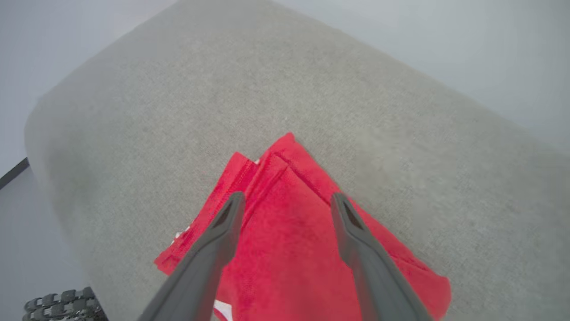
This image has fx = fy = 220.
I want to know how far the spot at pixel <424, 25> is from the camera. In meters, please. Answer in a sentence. The spot at pixel <424, 25> sits about 0.393m away.
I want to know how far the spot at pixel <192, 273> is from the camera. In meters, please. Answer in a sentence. The spot at pixel <192, 273> sits about 0.066m away.
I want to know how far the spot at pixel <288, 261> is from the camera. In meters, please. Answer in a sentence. The spot at pixel <288, 261> sits about 0.165m away.
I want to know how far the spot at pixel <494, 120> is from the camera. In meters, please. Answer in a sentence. The spot at pixel <494, 120> sits about 0.259m away.
